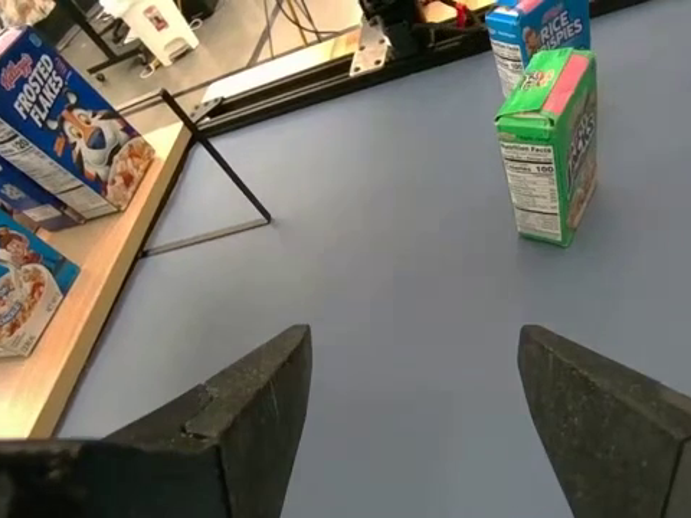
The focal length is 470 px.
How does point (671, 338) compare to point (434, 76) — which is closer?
point (671, 338)

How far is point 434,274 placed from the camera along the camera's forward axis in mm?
391

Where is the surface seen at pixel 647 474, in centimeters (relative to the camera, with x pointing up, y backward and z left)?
(-3.0, -6.1, -4.2)

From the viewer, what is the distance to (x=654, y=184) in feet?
1.146

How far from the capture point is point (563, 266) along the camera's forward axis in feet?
1.119

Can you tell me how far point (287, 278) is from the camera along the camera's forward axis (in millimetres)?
469

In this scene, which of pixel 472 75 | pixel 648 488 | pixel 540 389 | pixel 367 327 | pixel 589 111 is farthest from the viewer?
pixel 472 75

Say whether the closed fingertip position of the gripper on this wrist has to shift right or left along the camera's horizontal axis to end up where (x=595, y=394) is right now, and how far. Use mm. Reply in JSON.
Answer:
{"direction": "right", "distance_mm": 23}

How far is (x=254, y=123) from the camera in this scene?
27.49 inches

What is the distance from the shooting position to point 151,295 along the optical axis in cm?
55.4

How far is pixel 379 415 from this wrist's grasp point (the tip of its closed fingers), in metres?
0.247

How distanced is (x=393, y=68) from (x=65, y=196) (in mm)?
409

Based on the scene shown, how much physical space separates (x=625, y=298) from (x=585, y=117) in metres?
0.126

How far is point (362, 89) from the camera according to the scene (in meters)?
0.624

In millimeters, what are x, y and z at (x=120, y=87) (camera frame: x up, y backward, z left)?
(1375, -3827, 1793)

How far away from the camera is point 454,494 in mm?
283

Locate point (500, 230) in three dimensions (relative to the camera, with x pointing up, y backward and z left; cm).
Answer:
(2.4, -38.8, -13.1)

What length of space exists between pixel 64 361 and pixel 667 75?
0.534 metres

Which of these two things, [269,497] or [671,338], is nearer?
[269,497]

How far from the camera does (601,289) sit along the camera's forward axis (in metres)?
0.318

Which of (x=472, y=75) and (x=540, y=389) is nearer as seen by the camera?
(x=540, y=389)

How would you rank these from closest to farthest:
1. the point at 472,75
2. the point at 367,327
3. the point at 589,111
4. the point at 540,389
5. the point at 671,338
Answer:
the point at 540,389 → the point at 671,338 → the point at 589,111 → the point at 367,327 → the point at 472,75

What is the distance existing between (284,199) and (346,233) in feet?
0.389

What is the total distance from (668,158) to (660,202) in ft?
0.155

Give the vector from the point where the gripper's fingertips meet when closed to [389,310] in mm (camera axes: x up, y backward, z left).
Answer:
(-23, -281, -20)

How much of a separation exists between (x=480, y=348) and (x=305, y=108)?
0.453m

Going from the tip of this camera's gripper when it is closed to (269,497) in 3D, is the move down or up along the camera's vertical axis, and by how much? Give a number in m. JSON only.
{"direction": "down", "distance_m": 0.020}
